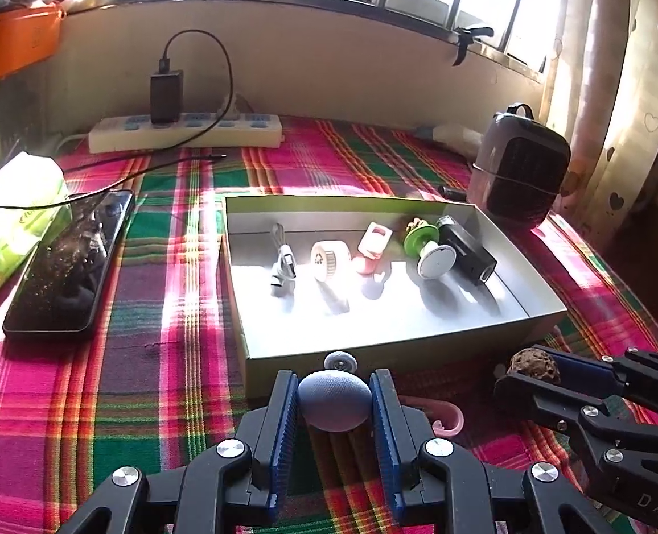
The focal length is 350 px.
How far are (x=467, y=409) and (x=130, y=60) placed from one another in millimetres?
592

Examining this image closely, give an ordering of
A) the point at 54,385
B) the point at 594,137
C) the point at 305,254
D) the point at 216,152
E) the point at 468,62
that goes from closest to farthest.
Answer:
the point at 54,385 → the point at 305,254 → the point at 216,152 → the point at 594,137 → the point at 468,62

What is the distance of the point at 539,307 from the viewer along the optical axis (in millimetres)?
256

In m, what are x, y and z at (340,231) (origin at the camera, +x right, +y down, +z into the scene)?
(0.010, -0.030, 0.300)

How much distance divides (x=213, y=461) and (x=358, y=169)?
1.299 feet

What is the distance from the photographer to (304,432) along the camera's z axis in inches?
6.42

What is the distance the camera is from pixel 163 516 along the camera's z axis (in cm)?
5.9

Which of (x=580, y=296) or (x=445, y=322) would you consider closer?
(x=445, y=322)

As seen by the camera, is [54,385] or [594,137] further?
[594,137]

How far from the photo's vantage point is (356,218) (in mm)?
297

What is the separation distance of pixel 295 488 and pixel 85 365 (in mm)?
136

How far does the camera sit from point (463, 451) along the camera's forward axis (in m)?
0.07

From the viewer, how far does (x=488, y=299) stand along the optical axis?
0.895 feet

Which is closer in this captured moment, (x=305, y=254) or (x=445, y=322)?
(x=445, y=322)

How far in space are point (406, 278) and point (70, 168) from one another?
15.47 inches

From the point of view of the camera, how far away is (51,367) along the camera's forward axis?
0.15 meters

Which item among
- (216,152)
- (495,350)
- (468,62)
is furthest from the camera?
(468,62)

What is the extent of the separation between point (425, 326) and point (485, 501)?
0.18 m

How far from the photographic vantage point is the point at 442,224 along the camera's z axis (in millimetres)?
301

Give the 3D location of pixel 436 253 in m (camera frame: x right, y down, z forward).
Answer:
(0.081, -0.011, 0.258)

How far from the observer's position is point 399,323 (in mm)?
233

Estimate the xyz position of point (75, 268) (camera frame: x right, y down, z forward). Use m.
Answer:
(-0.177, -0.002, 0.199)

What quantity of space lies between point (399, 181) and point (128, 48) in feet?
1.47
